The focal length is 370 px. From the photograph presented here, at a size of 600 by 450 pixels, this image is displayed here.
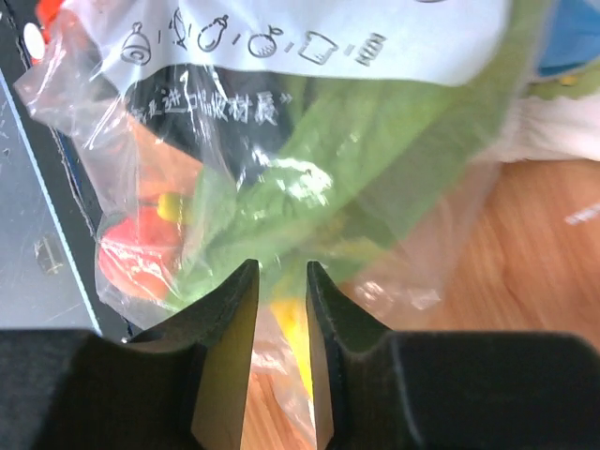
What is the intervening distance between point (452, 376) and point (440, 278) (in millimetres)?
183

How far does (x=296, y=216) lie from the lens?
5.92 inches

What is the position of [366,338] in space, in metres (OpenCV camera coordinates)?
(0.014, 0.023, 0.073)

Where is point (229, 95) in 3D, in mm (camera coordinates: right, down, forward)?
(-26, -49, 140)

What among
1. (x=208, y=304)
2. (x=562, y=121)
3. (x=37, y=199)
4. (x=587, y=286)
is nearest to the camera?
(x=208, y=304)

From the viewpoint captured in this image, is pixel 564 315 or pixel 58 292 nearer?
pixel 564 315

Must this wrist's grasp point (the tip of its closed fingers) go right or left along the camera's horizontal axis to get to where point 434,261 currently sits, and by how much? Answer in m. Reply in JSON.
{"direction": "right", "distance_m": 0.082}

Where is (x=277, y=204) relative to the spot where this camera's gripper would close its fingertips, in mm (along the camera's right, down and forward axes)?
(-2, -27, 2)

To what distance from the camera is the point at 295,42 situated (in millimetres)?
123

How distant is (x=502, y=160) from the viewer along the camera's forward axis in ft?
0.553

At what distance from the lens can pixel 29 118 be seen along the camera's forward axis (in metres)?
0.373

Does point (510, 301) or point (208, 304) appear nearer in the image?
point (208, 304)

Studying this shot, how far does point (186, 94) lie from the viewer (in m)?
0.146

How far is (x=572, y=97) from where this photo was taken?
0.459 feet

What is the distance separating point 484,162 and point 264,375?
0.214 metres

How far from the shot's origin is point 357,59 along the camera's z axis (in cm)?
11.8

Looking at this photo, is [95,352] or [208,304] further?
[208,304]

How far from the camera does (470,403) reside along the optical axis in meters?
0.030

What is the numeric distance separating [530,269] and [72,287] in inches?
16.63

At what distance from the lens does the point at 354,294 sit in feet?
0.722

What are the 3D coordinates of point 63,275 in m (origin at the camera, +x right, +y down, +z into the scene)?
(-0.259, 0.058, 0.399)

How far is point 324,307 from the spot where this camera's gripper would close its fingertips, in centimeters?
5.6

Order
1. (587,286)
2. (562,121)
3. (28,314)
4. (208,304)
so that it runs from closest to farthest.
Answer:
(208,304), (562,121), (587,286), (28,314)

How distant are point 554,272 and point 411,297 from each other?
0.071m

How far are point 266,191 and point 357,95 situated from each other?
52 millimetres

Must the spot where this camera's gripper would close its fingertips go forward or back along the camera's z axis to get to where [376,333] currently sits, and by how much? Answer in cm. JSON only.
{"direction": "back", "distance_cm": 7.2}

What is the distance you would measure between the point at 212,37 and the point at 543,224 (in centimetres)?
16.8
